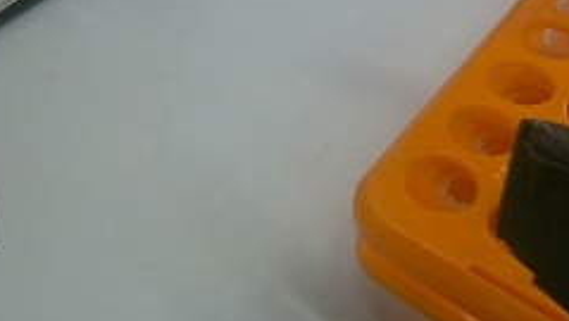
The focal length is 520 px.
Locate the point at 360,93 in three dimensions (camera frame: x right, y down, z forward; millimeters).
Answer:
(32, -29, 232)

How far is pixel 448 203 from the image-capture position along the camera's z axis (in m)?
0.145

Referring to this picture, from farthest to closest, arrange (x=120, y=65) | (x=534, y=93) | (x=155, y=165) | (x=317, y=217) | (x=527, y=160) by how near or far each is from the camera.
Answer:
(x=120, y=65) > (x=155, y=165) > (x=317, y=217) > (x=534, y=93) > (x=527, y=160)

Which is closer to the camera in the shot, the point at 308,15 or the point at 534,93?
the point at 534,93

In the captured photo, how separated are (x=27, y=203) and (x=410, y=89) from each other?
17.1 centimetres

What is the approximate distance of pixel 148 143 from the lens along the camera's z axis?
0.734 ft

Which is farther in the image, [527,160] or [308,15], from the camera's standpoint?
[308,15]

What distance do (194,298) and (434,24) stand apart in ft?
0.558

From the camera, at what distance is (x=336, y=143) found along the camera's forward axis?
0.709 feet

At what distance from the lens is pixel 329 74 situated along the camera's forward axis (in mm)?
241

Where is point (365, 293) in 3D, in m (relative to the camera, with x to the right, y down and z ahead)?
(0.026, 0.043, 0.177)

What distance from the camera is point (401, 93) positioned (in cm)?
23.0

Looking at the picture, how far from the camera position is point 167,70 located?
25.2cm

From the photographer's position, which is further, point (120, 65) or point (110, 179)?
point (120, 65)

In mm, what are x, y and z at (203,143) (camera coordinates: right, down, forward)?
(-35, -7, 221)

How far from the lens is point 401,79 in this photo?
0.235m

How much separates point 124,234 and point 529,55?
151 mm

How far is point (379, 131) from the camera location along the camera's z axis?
0.218 metres

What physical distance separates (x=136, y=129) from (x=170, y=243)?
0.208 feet

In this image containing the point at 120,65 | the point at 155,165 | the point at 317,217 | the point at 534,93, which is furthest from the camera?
the point at 120,65

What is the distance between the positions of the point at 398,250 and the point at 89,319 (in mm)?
109

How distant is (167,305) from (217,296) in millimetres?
18

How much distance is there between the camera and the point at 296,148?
216 mm
